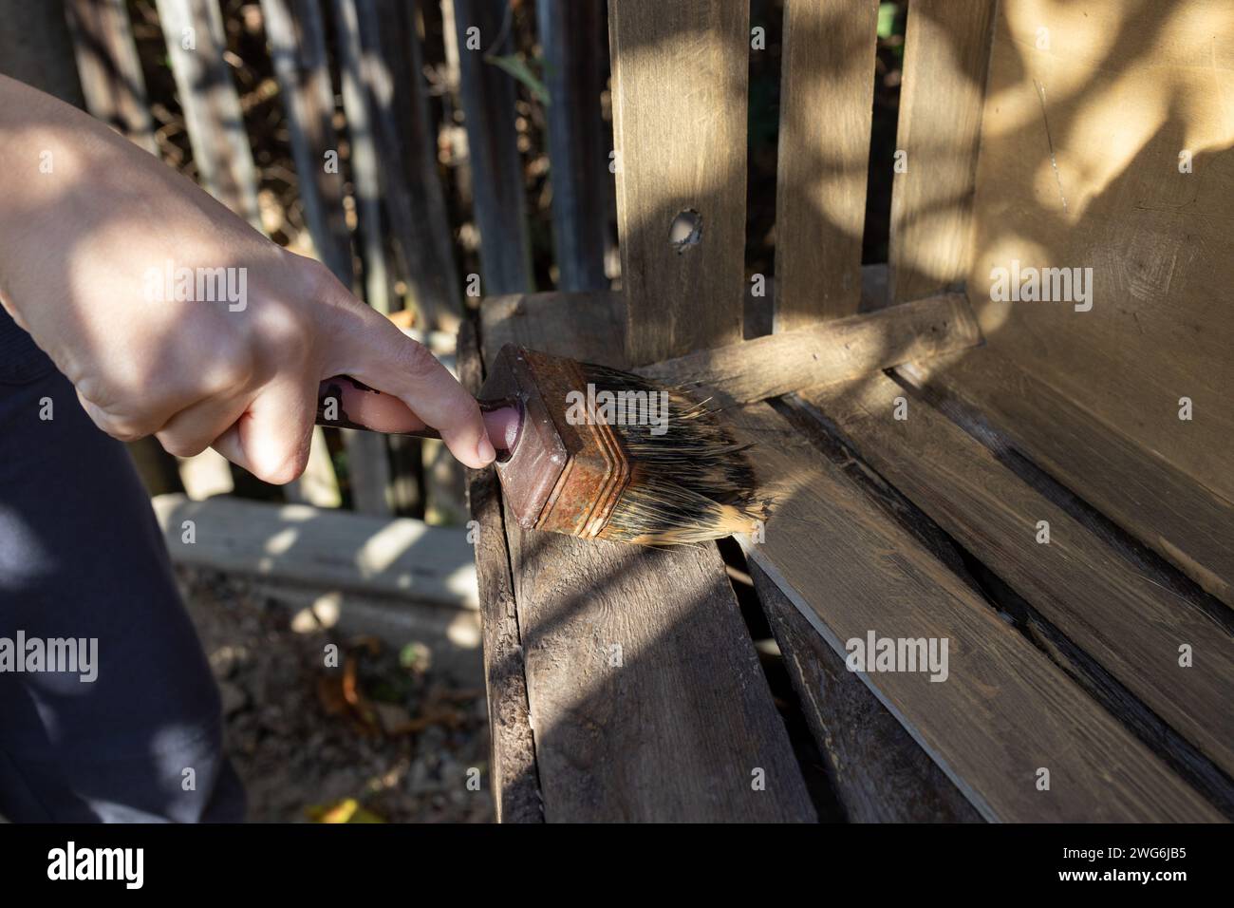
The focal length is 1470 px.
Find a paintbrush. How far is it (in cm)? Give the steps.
Pixel: (599, 451)
Edges: (328, 381), (765, 506)
Span in the image = √((765 − 328)² + (506 − 381)²) = 455 px
Physical span ≈ 19.0 cm
Depth = focal length × physical span ÷ span in the image = 1470 × 19.0 ÷ 455 = 61.4 cm
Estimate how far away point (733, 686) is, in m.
0.544
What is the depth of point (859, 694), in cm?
54.2
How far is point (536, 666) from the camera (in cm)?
55.8
